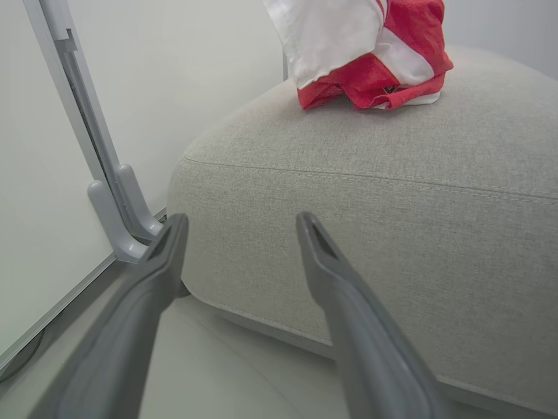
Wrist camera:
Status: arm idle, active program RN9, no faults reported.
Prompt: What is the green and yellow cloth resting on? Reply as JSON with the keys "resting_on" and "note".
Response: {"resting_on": "grey upholstered seat", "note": "the cloth is red and white, not green and yellow"}

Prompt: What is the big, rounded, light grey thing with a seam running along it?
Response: An upholstered seat, like a sofa or ottoman

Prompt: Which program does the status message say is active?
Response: RN9

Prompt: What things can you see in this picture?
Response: A grey upholstered seat, a red and white cloth, two grey gripper fingers, a pale floor, white panels, a grey upright frame with curved ends and a bit of dark cable.

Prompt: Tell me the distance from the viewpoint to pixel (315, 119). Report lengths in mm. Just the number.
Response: 343

